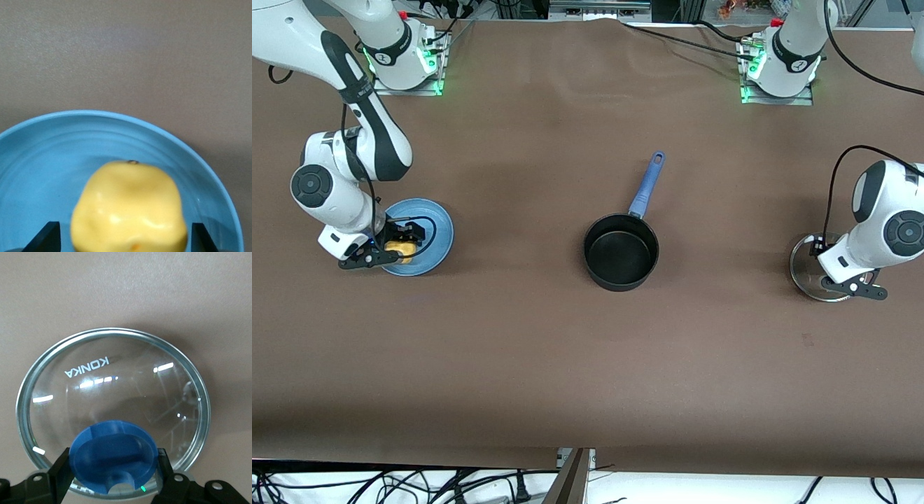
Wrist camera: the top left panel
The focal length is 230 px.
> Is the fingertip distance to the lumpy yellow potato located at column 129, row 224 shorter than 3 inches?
Yes.
